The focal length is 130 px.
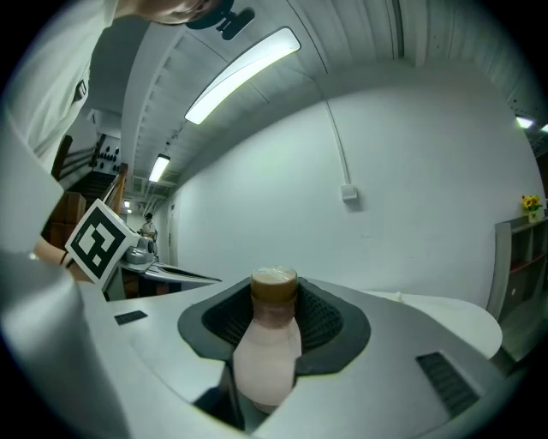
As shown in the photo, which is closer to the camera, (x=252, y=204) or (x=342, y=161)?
(x=342, y=161)

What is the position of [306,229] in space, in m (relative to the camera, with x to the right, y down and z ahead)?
(0.223, 0.082, 0.874)

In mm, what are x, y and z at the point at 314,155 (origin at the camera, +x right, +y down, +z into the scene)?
(297, -459, 884)

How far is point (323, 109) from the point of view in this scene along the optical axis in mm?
856

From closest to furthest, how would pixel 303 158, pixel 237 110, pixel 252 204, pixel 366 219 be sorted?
pixel 366 219 < pixel 303 158 < pixel 252 204 < pixel 237 110

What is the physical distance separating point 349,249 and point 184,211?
2867 millimetres

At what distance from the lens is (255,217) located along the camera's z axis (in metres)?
1.16

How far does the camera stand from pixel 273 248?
102.1 cm

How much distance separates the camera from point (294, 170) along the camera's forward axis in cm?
97.5

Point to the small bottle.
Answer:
[266,343]

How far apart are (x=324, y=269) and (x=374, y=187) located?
1.968 ft

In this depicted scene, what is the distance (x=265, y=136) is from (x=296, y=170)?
585mm

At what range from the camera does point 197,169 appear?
7.138 ft

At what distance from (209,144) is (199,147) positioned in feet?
0.92

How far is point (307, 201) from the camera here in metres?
0.89

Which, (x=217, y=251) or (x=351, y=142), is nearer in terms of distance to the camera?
(x=351, y=142)

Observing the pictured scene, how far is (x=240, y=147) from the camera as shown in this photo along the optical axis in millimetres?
1422

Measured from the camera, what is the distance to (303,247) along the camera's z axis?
2.875 feet
